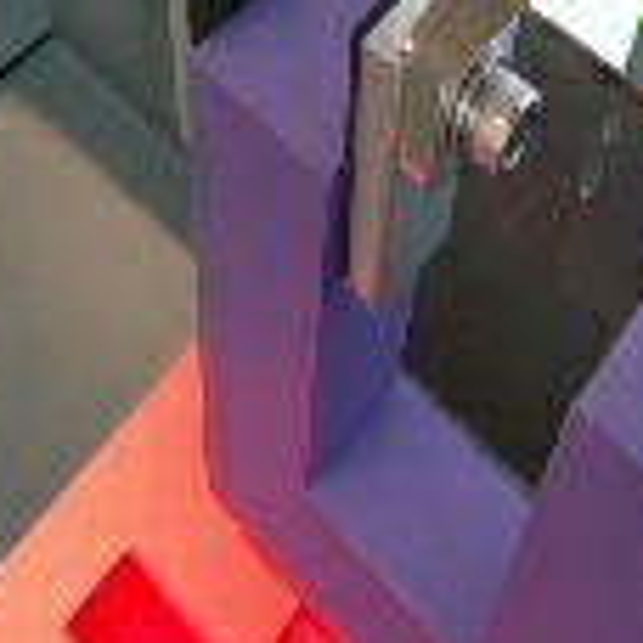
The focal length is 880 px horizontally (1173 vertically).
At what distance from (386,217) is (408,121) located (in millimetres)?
14

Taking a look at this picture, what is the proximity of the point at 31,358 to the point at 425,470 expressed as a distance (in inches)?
11.82

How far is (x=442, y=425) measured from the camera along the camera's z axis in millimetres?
191

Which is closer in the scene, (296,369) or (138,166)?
(296,369)

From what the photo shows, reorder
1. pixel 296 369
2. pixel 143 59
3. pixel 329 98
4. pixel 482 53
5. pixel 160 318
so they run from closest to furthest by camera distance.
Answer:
pixel 482 53
pixel 329 98
pixel 296 369
pixel 160 318
pixel 143 59

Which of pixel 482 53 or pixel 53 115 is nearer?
pixel 482 53

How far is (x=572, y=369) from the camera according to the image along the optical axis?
39.1 cm

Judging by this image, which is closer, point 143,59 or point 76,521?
point 76,521

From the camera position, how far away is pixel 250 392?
179 millimetres

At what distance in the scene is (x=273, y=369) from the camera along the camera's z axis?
6.64 inches

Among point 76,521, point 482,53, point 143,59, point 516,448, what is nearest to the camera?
point 482,53

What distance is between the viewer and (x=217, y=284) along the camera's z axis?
16.9 centimetres

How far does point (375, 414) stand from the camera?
0.191 meters

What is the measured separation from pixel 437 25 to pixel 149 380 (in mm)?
337

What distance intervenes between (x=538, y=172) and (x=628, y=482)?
269mm

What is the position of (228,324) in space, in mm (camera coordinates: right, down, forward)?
(-19, 0, 173)

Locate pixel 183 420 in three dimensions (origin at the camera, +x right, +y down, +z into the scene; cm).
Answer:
(-5.8, 3.1, 36.5)

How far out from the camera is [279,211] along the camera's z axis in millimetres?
144

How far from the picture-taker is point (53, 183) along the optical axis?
0.487 meters

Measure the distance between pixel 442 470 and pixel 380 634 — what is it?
0.029 metres

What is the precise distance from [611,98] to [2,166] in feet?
1.070

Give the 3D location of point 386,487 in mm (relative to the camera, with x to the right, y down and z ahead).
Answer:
(13, 26, 184)

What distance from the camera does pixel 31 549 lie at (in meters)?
0.334
